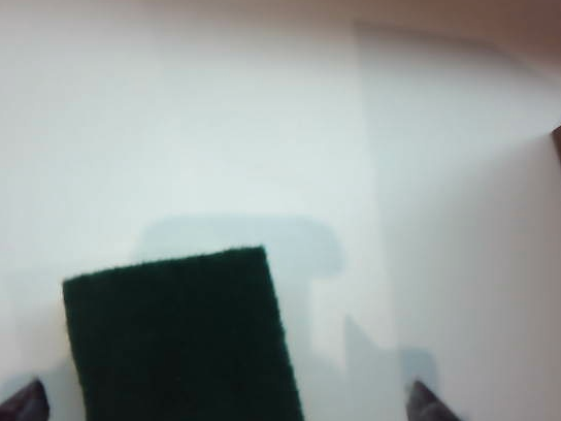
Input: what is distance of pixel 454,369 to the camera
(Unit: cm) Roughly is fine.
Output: 21 centimeters from the camera.
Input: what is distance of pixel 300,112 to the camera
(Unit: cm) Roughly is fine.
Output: 24 centimeters from the camera.
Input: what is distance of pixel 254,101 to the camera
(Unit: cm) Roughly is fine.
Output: 23 centimeters from the camera.
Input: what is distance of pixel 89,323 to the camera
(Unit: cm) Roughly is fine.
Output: 15 centimeters from the camera.
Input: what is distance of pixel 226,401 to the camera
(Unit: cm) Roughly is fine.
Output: 15 centimeters from the camera.
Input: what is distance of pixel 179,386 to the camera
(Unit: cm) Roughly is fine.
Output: 15 centimeters from the camera.
